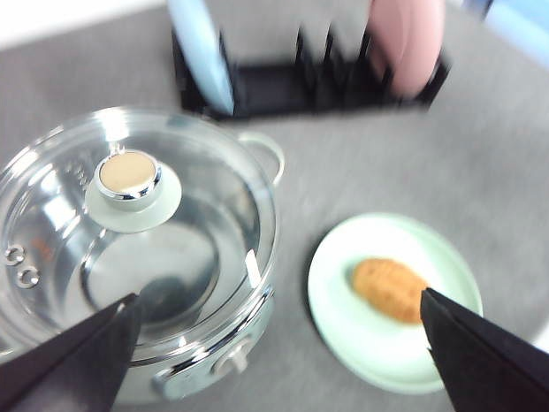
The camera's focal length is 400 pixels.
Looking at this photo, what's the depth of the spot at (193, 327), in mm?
307 millimetres
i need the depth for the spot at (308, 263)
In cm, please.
49.3 centimetres
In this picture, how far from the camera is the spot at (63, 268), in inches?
15.7 inches
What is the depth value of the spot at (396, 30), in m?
0.567 metres
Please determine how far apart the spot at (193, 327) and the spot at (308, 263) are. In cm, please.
21.4 centimetres
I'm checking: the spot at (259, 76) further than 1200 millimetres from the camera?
No
